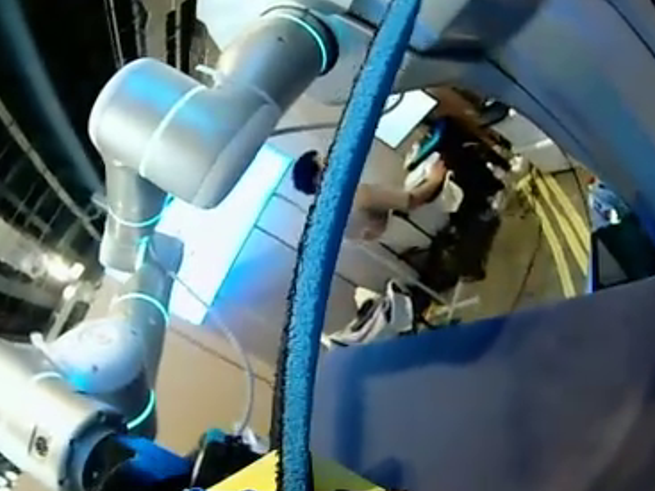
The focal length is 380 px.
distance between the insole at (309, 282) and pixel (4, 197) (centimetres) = 586
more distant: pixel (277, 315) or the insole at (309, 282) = pixel (277, 315)
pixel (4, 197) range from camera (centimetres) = 382
